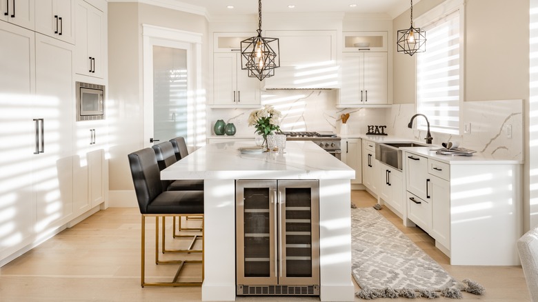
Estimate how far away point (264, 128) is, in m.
3.355
